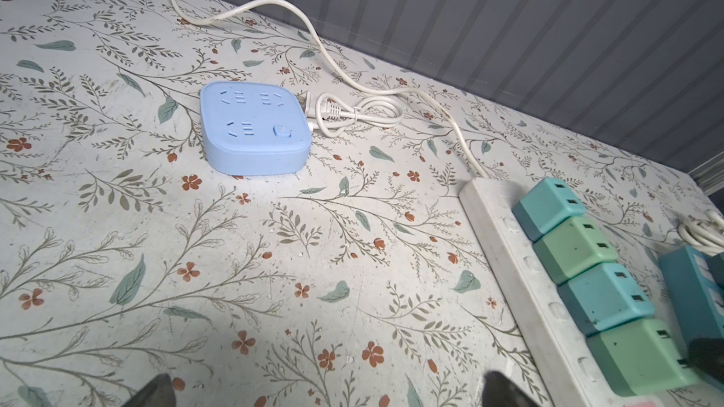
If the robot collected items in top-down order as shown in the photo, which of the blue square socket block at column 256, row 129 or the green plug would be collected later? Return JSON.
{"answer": "the green plug"}

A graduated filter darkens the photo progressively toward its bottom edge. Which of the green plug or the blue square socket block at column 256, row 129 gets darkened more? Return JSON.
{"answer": "the green plug"}

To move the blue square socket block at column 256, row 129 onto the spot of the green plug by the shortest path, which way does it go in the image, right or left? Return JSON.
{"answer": "right"}

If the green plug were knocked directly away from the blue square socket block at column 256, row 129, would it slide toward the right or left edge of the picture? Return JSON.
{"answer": "right"}

